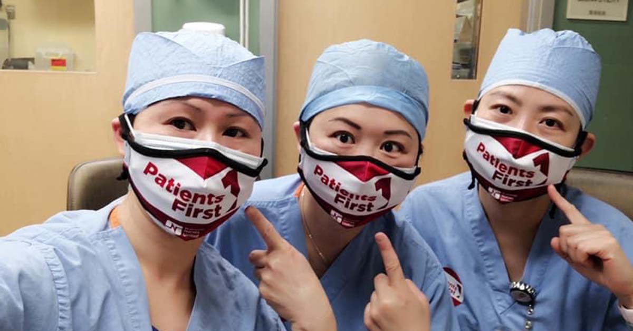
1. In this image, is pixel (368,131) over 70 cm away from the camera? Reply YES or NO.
YES
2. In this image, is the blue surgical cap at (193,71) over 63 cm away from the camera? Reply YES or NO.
YES
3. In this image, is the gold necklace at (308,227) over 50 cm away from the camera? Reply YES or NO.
YES
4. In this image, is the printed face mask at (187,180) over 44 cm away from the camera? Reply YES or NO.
YES
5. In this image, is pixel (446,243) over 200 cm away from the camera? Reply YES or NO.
NO
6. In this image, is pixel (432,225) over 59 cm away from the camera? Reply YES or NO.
YES
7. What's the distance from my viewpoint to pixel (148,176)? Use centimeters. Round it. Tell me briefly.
Pixel (148,176) sits 93 cm from the camera.
